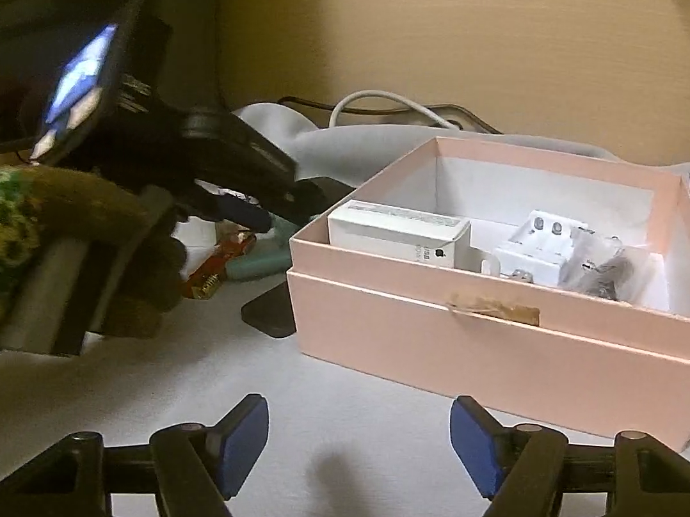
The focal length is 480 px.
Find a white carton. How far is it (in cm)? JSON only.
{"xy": [399, 238], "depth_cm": 22.5}
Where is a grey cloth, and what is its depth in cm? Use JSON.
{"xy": [351, 404], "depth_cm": 22.5}
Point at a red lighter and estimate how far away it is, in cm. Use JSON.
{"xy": [217, 270], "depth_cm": 33.7}
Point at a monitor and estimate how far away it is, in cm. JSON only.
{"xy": [31, 52], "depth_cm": 49.7}
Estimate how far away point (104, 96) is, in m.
0.187
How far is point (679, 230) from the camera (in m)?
0.267
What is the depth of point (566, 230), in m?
0.334
